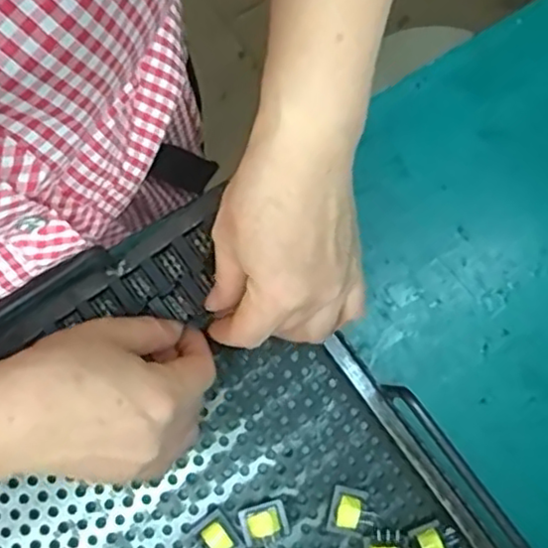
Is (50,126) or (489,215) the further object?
(489,215)

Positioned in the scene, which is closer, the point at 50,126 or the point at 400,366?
the point at 50,126

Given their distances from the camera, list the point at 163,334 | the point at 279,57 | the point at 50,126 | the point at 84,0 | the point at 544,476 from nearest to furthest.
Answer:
the point at 84,0 < the point at 50,126 < the point at 279,57 < the point at 163,334 < the point at 544,476

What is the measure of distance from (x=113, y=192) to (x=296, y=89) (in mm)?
101

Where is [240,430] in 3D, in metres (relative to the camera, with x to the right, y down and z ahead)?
(-0.019, 0.088, 0.384)

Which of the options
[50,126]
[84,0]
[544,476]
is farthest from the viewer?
[544,476]

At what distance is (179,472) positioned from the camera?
1.237 feet

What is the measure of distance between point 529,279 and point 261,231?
193mm

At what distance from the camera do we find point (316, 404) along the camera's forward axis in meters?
0.388

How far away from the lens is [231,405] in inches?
15.23

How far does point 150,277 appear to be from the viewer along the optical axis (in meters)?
0.377

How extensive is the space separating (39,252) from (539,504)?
0.307 m

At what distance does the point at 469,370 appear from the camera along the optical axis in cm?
39.6

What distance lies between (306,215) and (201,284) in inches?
3.96

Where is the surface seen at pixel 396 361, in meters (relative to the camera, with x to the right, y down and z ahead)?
(0.072, 0.052, 0.397)

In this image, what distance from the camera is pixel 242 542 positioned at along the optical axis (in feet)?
1.181

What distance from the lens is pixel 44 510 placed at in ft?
1.218

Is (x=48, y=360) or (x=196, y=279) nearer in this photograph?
(x=48, y=360)

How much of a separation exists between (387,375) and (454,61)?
0.662ft

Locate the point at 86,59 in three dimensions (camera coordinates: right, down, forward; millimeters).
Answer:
(-54, -62, 195)

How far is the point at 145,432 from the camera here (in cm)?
30.0

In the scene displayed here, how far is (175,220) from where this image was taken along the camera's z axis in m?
0.391

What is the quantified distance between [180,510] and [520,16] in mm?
367
